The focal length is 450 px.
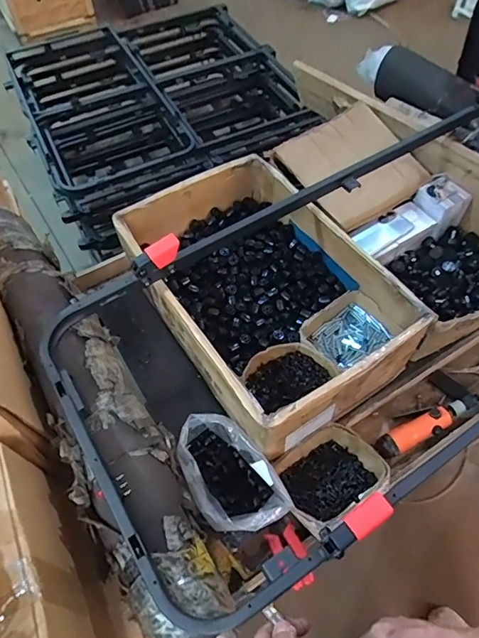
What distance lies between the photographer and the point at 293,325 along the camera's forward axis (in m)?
0.910

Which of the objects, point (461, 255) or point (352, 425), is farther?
point (461, 255)

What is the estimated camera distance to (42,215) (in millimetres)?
2147

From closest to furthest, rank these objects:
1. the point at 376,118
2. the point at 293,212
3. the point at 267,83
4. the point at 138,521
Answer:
the point at 138,521, the point at 293,212, the point at 376,118, the point at 267,83

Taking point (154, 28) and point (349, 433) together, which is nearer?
point (349, 433)

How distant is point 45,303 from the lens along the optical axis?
75.1cm

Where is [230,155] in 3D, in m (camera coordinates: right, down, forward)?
(-0.043, -0.792, 2.197)

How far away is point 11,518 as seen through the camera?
51.2cm

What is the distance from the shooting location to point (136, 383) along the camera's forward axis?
0.900m

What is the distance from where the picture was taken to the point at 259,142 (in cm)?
223.4

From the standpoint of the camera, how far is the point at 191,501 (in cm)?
66.9

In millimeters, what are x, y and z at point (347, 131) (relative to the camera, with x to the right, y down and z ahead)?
(255, -445, 1071)

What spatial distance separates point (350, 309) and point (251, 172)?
364mm

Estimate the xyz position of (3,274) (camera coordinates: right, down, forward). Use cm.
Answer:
(-41.8, -7.9, 80.0)

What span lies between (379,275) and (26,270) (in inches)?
24.34

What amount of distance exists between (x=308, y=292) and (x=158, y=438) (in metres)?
0.430

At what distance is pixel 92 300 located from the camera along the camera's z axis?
0.714m

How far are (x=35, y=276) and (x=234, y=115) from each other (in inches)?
76.64

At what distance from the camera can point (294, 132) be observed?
6.696ft

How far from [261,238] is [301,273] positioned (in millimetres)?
127

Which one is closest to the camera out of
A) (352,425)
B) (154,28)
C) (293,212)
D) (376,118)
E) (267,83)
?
(352,425)

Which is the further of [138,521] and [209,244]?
[209,244]

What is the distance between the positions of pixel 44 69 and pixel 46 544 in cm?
222.2
